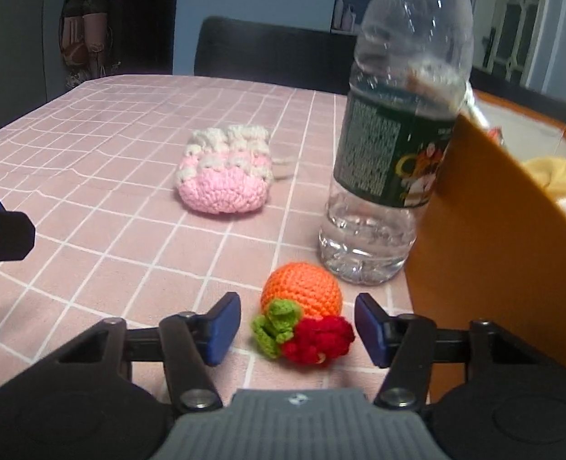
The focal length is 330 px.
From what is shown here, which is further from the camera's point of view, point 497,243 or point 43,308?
point 43,308

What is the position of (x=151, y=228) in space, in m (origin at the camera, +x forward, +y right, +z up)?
(0.236, -0.096, 0.001)

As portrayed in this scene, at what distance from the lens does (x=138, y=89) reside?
1.758ft

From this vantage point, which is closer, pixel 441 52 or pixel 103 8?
pixel 441 52

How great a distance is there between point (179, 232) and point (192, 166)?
0.197ft

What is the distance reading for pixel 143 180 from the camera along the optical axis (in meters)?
0.290

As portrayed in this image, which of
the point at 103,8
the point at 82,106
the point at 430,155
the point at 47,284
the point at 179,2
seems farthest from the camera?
the point at 103,8

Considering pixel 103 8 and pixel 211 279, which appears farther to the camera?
pixel 103 8

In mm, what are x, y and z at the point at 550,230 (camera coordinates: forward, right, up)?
(88, 89, -1)

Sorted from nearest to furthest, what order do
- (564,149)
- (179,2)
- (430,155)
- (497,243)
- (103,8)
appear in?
(497,243) < (430,155) < (564,149) < (179,2) < (103,8)

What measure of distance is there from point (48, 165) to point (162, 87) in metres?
0.321

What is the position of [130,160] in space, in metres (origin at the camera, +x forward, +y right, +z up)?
(0.317, -0.155, 0.069)

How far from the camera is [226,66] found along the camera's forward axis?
657 millimetres

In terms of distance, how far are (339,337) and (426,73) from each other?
0.408 ft

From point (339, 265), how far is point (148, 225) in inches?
5.52

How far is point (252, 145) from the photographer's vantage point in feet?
0.936

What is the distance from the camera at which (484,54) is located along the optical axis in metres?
1.511

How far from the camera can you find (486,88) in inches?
24.97

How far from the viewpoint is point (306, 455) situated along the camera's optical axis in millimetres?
42

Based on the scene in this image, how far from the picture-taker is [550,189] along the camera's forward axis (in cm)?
21.7

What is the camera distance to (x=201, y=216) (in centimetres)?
25.5

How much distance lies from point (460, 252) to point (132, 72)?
3.314m

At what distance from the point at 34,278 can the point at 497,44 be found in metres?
2.080
